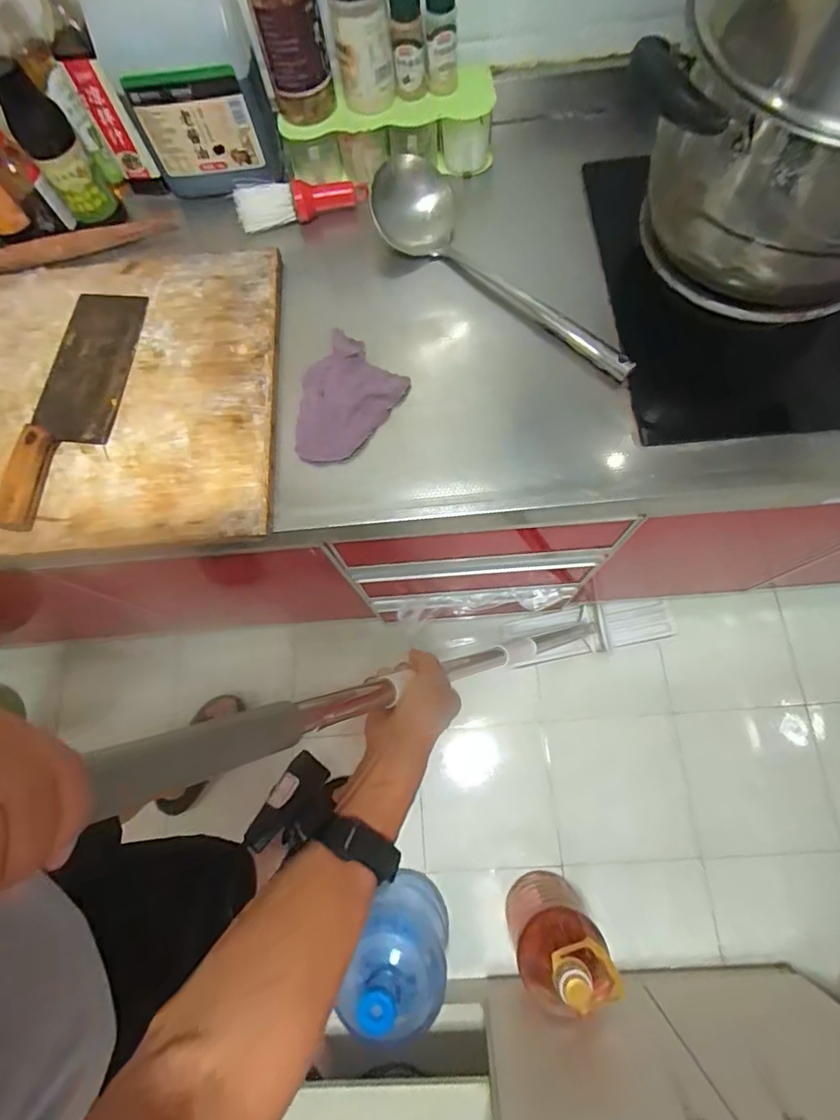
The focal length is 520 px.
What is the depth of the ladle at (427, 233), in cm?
63.8
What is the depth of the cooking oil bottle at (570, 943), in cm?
93.6
